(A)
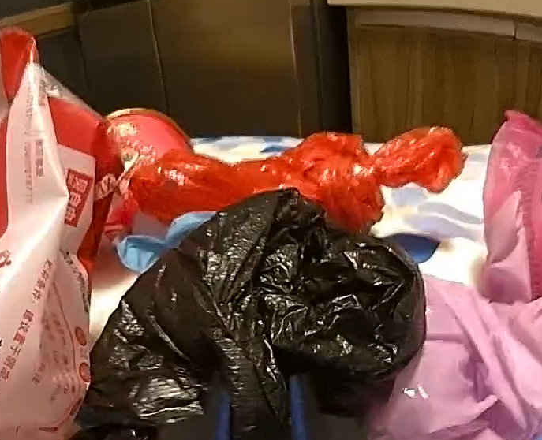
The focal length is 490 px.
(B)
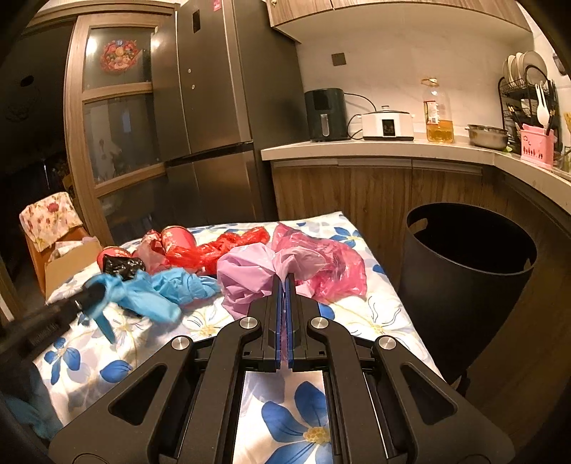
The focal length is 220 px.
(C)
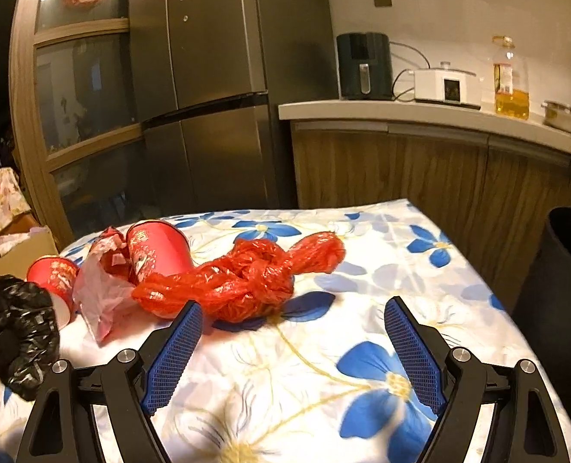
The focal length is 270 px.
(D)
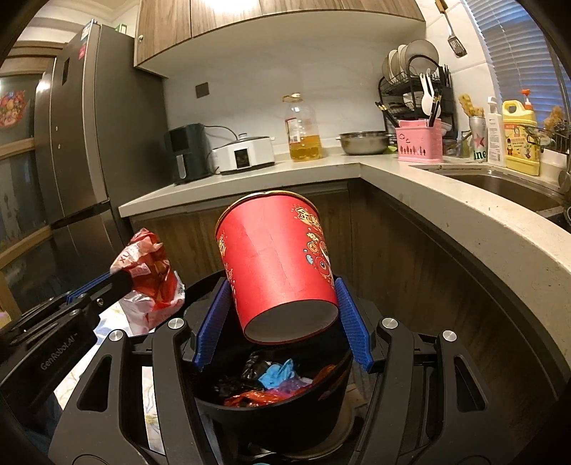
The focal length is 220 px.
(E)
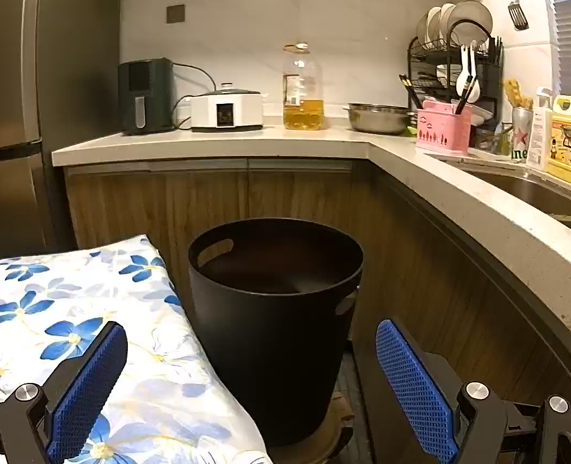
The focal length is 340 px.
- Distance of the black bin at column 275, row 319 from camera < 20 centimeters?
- No
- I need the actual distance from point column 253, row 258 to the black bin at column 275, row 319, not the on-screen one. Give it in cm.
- Approx. 21.6 centimeters
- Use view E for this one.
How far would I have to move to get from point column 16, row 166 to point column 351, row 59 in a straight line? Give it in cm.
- Approx. 136.1 centimeters
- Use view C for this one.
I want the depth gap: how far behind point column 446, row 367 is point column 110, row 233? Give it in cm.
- Approx. 14.9 centimeters
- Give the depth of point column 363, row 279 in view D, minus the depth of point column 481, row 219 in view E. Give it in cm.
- 43.8 centimeters
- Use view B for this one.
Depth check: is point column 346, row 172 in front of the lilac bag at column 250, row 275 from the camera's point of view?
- No
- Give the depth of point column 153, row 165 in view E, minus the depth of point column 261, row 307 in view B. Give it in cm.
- 81.2 centimeters
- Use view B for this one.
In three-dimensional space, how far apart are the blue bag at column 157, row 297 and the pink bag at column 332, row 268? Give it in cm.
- Approx. 20.8 centimeters
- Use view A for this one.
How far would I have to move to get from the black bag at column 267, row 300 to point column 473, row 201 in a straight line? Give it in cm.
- Approx. 25.9 centimeters
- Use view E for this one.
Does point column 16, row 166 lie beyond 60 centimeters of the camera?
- Yes
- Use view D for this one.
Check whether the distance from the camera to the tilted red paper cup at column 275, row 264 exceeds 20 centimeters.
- No
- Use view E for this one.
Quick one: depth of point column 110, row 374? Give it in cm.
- Approx. 9.0 centimeters
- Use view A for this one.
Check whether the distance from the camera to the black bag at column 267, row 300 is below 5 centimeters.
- No
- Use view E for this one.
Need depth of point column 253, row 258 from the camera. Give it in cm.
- Approx. 53.5 centimeters
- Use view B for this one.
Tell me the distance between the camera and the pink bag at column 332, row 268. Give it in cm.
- Approx. 25.5 centimeters
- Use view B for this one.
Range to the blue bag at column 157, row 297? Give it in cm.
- Approx. 20.4 centimeters
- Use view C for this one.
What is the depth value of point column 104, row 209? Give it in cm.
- Approx. 105.6 centimeters
